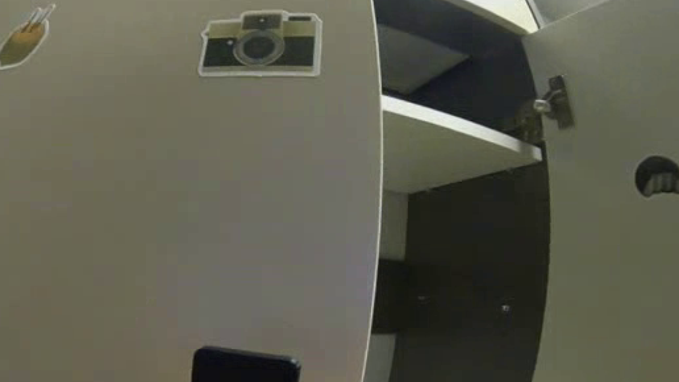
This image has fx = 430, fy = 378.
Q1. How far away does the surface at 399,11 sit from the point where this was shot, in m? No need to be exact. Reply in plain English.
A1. Along the camera's viewing axis, the surface at 399,11 is 0.40 meters out.

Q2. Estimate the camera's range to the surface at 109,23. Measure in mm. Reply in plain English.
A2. The range from the camera to the surface at 109,23 is 166 millimeters.

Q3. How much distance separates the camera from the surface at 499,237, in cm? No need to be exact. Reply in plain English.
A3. The distance from the camera to the surface at 499,237 is 43 centimeters.

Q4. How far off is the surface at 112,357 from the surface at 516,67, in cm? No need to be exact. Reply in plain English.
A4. Measured point to point, the surface at 516,67 and the surface at 112,357 are 46 centimeters apart.

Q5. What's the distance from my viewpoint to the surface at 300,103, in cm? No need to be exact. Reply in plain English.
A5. The range from the camera to the surface at 300,103 is 16 centimeters.

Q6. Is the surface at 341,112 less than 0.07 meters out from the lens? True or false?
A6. False

